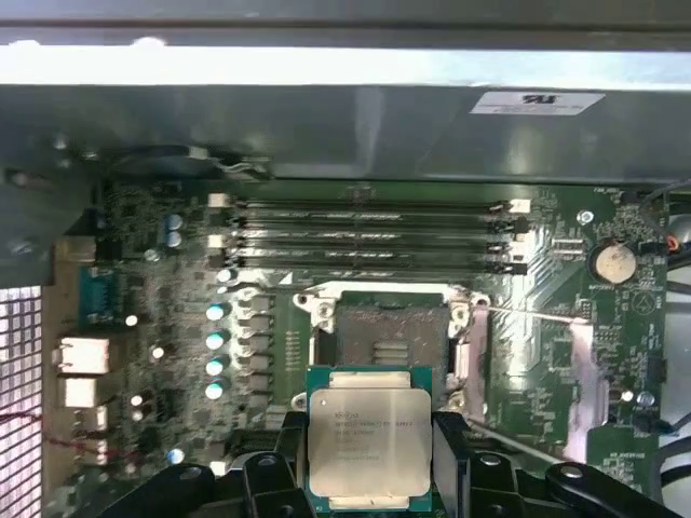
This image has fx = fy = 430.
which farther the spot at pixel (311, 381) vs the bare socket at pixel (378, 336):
the bare socket at pixel (378, 336)
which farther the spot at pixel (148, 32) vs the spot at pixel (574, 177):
the spot at pixel (574, 177)
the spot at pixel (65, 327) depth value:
21 cm
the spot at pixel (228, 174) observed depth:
22 cm
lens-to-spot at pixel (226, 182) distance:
23 cm
